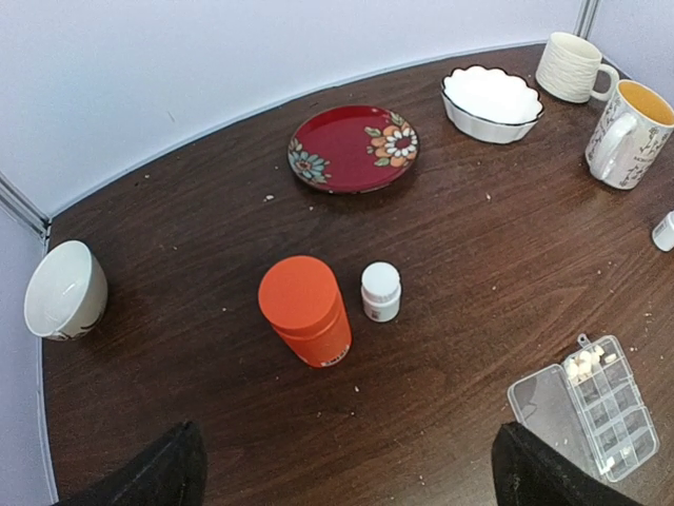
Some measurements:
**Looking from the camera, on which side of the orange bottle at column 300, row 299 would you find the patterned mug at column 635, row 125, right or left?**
right

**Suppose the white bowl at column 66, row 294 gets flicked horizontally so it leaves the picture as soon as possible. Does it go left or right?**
left

